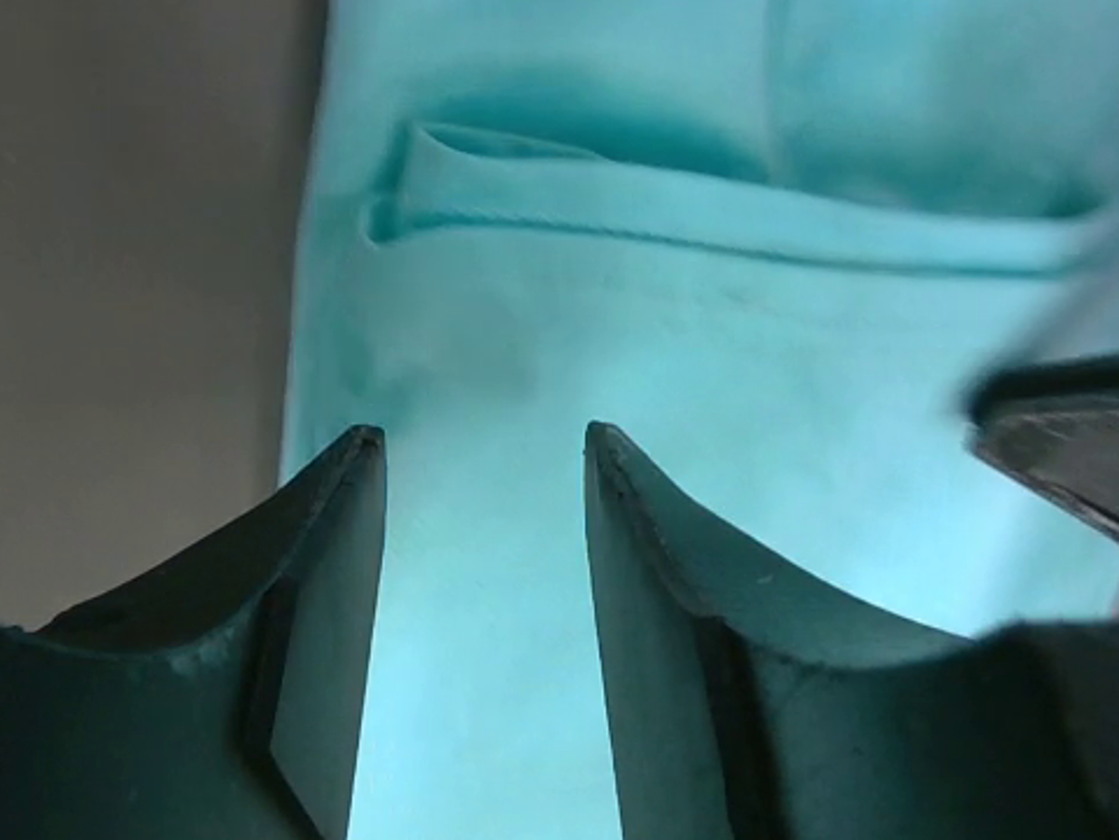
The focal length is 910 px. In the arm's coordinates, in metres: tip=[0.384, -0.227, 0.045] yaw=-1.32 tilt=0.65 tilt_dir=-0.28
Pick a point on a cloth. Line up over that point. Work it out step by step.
Cloth: pixel (747, 89)
Going straight down, the gripper lands at: (458, 421)
Error right in the image ≈ 0.053 m
Error up in the image ≈ 0.055 m
Image right, in the arm's axes = (cos(yaw), sin(yaw)) = (cos(-1.32), sin(-1.32)) = (0.248, -0.969)
Image up, in the arm's axes = (-sin(yaw), cos(yaw)) = (0.969, 0.248)
Move = error right · image right + error up · image up = 0.053 · (0.248, -0.969) + 0.055 · (0.969, 0.248) = (0.066, -0.038) m
New position = tip + move = (0.384, -0.227) + (0.066, -0.038) = (0.450, -0.265) m
Length of the move = √(0.066² + (-0.038)²) = 0.076 m
Lined up already (within 0.02 m)? 0.076 ≥ 0.02, so no
